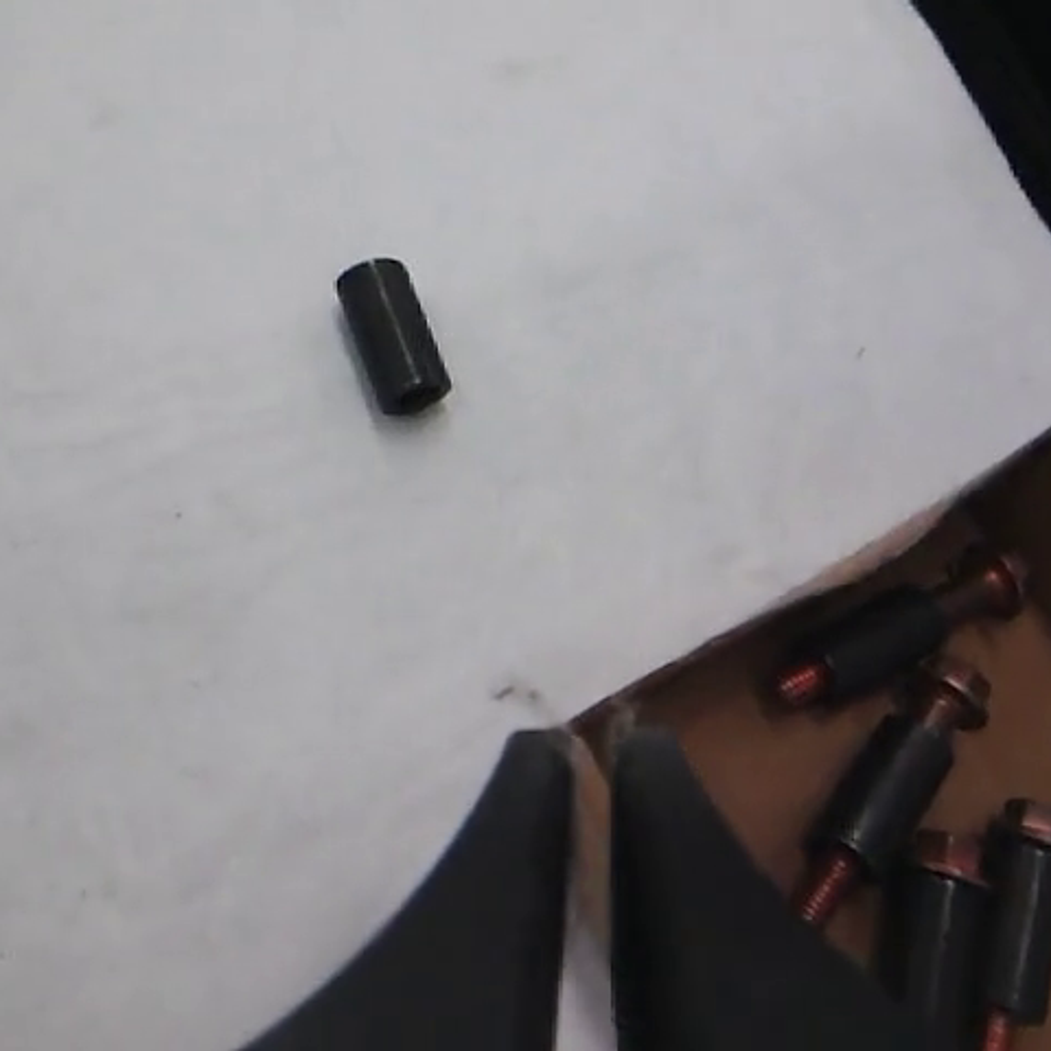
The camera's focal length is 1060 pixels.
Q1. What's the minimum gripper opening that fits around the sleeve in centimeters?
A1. 1.7 cm

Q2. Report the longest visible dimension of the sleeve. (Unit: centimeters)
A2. close to 3.4 cm

